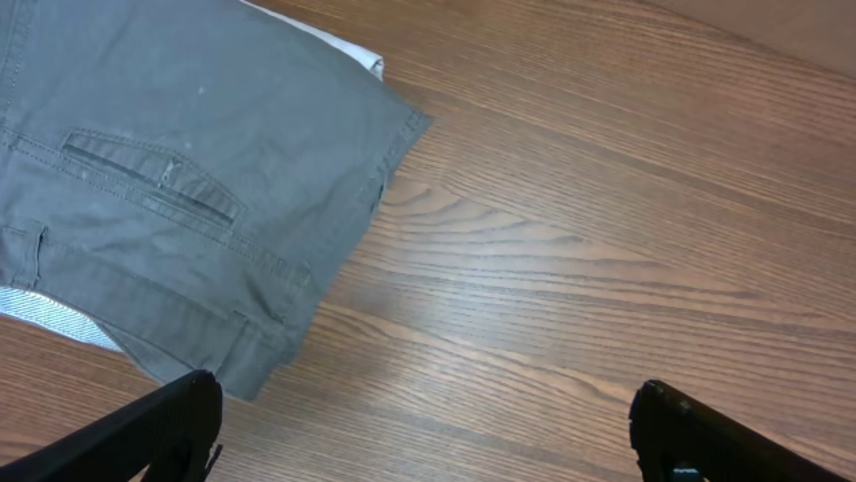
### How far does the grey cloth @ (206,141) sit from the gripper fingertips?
approx 28.8 cm

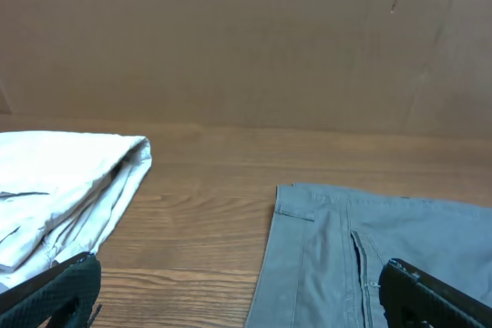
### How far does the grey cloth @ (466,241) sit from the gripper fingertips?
approx 37.4 cm

